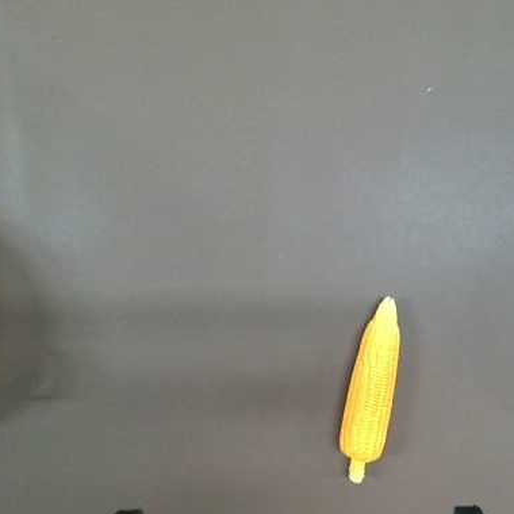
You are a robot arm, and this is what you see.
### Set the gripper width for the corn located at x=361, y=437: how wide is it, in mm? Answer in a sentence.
That'd be about 48 mm.

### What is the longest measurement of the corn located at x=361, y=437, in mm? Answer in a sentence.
I'd say 214 mm.

